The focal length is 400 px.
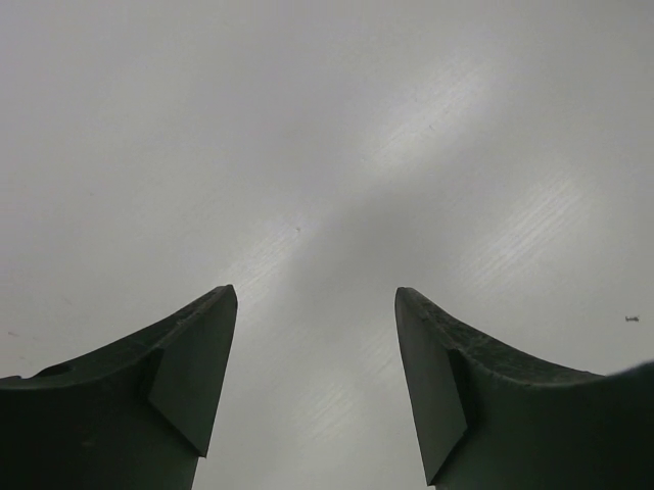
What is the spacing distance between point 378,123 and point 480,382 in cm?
30.0

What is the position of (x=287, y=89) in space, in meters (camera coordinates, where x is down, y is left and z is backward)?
(-0.136, 0.036, -0.336)

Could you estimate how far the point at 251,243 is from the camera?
34.0 centimetres

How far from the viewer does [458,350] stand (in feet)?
0.282

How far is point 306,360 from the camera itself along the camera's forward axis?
344mm

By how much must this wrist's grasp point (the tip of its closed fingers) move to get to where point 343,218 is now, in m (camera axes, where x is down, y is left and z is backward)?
(-0.043, -0.018, -0.191)

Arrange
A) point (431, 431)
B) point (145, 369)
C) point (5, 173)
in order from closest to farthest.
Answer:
1. point (145, 369)
2. point (431, 431)
3. point (5, 173)

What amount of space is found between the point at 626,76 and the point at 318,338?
34.9 cm

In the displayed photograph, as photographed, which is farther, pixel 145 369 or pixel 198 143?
pixel 198 143

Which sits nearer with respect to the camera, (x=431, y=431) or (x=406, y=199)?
(x=431, y=431)

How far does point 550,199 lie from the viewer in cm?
34.3

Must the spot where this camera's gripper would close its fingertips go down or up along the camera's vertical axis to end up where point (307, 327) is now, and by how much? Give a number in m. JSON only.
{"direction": "down", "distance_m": 0.049}

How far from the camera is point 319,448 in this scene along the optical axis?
0.346 meters

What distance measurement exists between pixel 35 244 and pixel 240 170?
0.608 ft

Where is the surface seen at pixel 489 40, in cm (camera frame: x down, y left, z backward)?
(-18.0, -13.7, -33.8)

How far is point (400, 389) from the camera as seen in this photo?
346 millimetres

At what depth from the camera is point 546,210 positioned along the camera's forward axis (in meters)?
0.343

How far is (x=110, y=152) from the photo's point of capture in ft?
1.099

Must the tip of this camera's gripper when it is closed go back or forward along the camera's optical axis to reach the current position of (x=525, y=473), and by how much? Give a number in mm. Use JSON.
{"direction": "back", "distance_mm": 90}

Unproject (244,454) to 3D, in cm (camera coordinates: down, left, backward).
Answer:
(17.7, 7.4, -34.5)

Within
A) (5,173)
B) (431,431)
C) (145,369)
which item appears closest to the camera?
(145,369)

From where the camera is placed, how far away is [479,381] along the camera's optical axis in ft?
0.227

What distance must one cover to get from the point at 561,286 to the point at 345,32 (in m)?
0.286

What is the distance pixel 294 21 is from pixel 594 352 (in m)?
0.386

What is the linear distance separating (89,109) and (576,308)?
1.483 ft

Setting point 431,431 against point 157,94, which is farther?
point 157,94

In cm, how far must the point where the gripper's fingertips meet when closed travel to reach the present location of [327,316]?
19.8
